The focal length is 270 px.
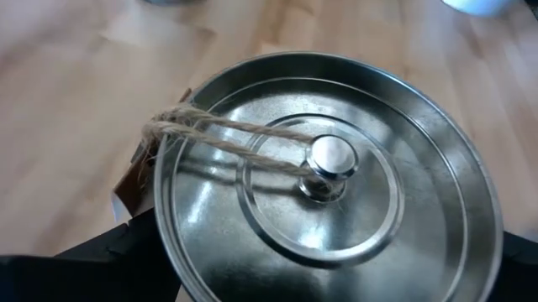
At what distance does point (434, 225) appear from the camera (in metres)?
0.08

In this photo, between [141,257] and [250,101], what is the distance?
67 millimetres

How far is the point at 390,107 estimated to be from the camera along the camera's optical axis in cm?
11.0

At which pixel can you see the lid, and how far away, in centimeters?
[327,175], 8.2 centimeters

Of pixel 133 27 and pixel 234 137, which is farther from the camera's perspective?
pixel 133 27

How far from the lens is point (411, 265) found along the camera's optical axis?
8.1 cm

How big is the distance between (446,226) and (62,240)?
159mm

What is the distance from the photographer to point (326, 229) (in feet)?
0.27

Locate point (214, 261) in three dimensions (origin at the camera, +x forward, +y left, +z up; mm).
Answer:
(75, 16, -30)

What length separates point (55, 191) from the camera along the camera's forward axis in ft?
0.46

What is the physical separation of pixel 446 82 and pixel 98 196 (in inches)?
10.84

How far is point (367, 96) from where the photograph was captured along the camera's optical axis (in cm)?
11.3

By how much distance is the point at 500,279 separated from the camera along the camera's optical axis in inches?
2.39

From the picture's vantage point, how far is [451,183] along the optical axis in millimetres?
90

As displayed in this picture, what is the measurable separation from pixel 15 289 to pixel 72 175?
13.5cm

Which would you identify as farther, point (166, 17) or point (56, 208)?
point (166, 17)

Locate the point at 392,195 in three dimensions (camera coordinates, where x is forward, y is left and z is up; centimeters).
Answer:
(9.1, -4.1, -1.4)
